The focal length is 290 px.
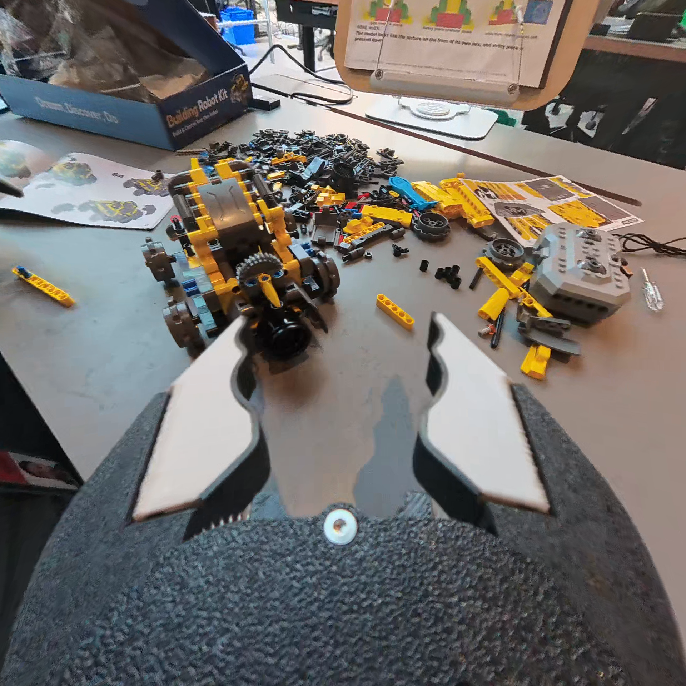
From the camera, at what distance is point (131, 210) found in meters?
0.323

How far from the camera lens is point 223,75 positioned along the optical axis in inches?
17.89

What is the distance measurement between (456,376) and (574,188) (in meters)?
0.464

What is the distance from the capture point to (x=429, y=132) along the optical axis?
0.503 meters

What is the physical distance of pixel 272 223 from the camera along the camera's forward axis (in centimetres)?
18.7

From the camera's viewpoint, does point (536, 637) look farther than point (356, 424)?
No

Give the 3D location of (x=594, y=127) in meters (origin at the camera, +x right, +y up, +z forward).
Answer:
(2.016, 1.730, 2.309)

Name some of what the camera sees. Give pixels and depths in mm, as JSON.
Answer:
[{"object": "sticker sheet", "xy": [550, 208], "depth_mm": 356}, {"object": "loose yellow beam", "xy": [394, 312], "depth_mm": 234}, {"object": "blue carton", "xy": [111, 88], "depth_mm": 415}, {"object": "sign stand", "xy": [434, 111], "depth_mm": 536}, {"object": "grey battery box", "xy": [582, 275], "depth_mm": 226}]

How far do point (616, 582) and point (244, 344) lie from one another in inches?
4.45

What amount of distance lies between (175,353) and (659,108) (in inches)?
79.21

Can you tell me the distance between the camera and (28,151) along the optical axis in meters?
0.359

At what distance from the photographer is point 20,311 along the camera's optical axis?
0.232 m

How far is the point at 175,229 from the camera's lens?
0.242 metres

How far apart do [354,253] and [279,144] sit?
0.292 meters

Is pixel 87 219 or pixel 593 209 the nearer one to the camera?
pixel 87 219

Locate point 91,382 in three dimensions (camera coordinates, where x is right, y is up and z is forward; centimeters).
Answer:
(-17.2, -2.7, 19.7)

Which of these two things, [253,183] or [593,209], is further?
[593,209]

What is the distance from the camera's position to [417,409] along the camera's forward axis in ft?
0.632
